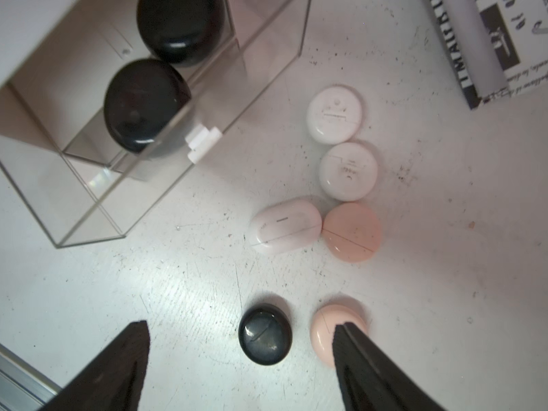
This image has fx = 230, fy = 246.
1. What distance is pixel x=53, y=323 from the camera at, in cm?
Around 22.6 centimetres
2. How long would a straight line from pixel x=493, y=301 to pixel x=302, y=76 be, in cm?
Around 25.5 centimetres
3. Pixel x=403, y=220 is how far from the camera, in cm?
Around 22.9 centimetres
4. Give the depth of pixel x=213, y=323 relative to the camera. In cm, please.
Around 22.6 centimetres
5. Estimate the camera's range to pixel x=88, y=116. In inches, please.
Around 5.4 inches
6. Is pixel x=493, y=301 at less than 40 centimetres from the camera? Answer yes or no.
Yes
